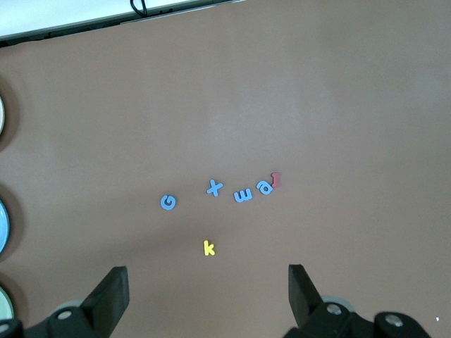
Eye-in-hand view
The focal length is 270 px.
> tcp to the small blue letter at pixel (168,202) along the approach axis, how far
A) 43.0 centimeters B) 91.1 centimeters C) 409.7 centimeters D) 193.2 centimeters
A
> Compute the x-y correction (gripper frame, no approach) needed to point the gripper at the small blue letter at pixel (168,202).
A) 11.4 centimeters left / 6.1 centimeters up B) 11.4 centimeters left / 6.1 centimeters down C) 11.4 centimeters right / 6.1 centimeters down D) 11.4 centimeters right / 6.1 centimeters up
B
